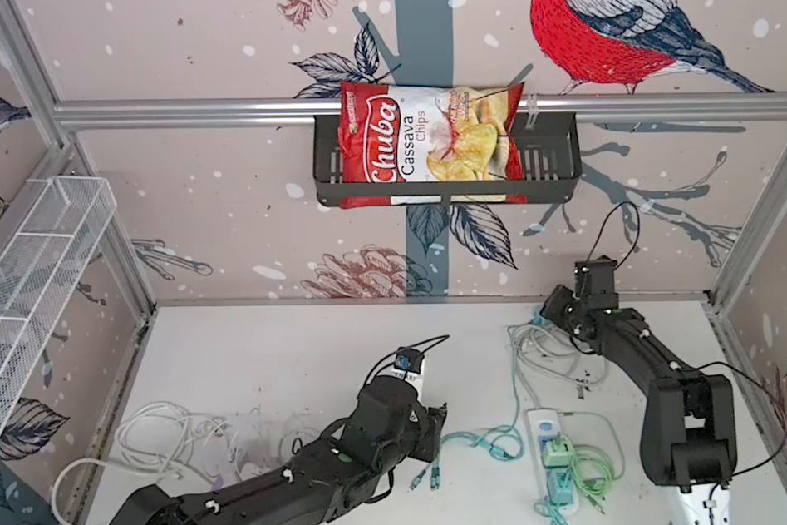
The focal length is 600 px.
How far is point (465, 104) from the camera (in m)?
0.881
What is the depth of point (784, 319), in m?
1.118
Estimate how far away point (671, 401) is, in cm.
71.1
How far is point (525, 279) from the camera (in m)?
1.271
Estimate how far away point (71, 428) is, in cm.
101.6
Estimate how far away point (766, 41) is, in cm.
91.6
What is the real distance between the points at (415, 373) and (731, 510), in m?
0.406
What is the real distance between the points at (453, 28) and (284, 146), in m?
0.335
